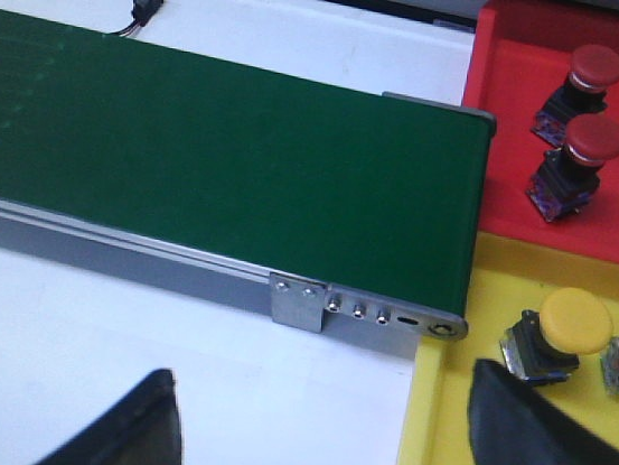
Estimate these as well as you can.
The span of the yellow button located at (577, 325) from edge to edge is 38mm.
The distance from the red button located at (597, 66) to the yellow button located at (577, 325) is 205mm.
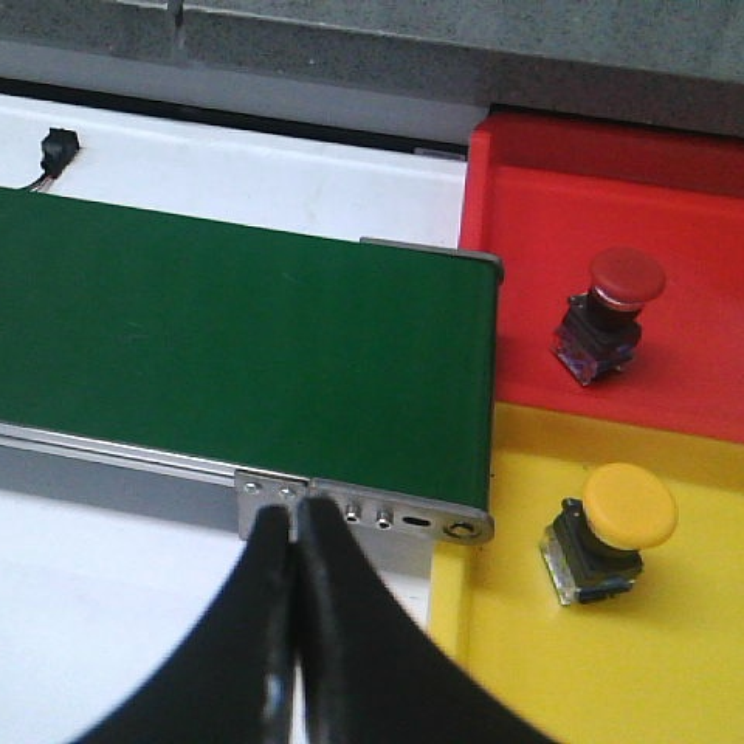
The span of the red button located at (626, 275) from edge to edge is 35mm.
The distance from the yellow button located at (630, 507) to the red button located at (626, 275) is 134mm.
